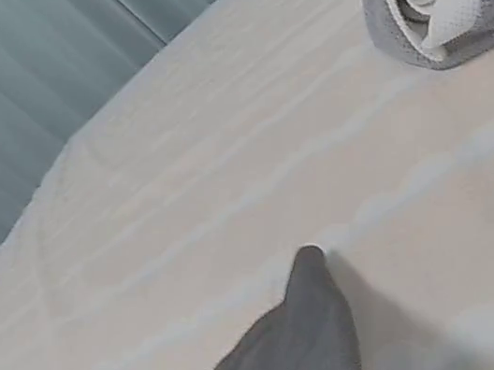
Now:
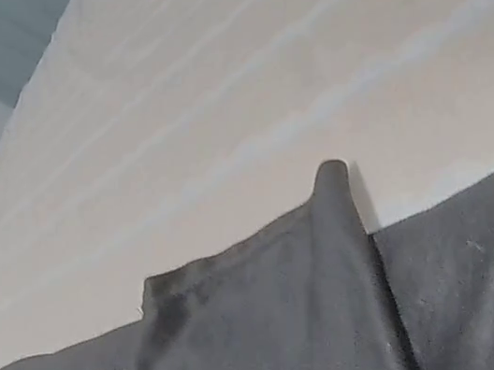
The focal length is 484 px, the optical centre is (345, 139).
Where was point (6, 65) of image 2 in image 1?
out of view
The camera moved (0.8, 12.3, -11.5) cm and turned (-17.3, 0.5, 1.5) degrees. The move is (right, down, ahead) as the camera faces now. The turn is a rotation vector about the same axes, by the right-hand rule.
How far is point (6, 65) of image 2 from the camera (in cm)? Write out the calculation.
In image 1: out of view, so can't triangulate
Depth: about 212.8 cm
